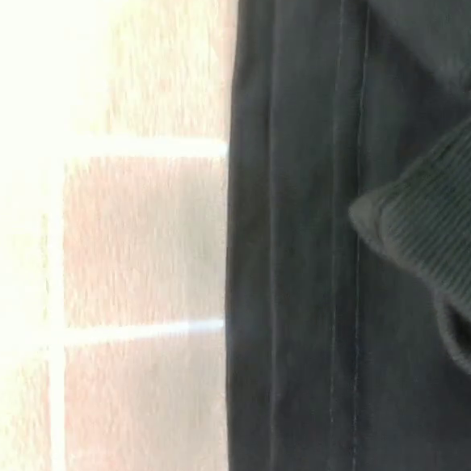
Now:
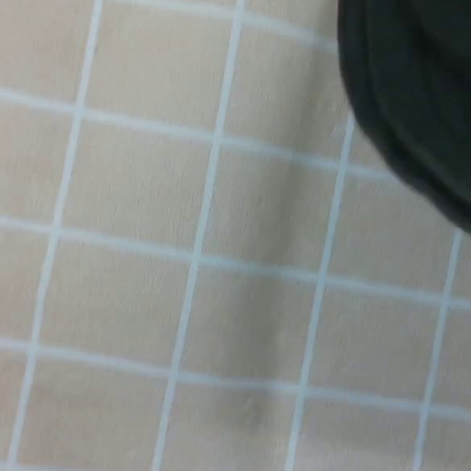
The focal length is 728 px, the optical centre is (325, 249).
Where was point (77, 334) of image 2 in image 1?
out of view
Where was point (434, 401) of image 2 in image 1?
out of view
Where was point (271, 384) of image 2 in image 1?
out of view
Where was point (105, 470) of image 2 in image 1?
out of view
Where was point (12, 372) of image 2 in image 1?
out of view
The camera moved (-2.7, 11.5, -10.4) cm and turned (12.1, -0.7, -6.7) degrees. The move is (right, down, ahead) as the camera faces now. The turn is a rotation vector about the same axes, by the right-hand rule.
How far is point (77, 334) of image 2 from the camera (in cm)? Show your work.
Same point in image 1: out of view, so can't triangulate
Estimated depth ≈ 25.2 cm
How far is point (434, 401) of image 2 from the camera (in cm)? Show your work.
Same point in image 1: out of view, so can't triangulate
Estimated depth ≈ 27.4 cm
